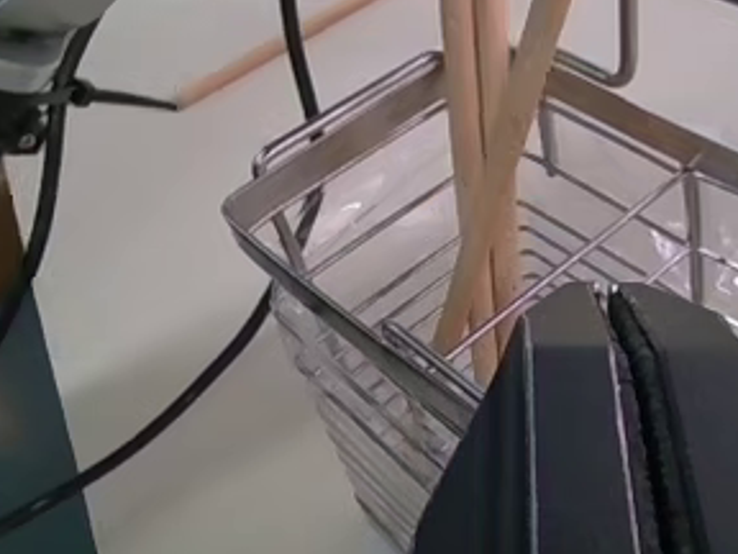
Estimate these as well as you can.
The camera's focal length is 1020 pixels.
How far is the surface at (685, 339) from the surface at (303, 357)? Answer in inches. 7.0 in
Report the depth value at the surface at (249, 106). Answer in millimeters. 510 mm
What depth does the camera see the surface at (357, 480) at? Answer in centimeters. 29.3 cm
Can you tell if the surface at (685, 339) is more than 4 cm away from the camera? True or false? true
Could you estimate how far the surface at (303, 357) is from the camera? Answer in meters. 0.250 m
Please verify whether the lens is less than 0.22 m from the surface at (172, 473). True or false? false
